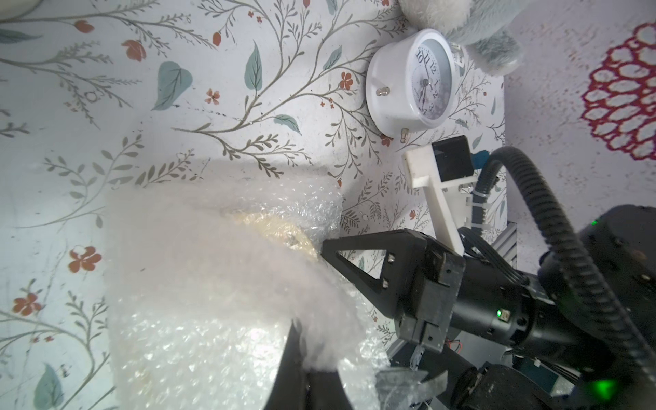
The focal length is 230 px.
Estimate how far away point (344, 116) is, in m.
0.225
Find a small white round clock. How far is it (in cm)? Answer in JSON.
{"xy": [411, 84], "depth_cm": 20.0}
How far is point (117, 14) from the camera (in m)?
0.139
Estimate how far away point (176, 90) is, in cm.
15.8
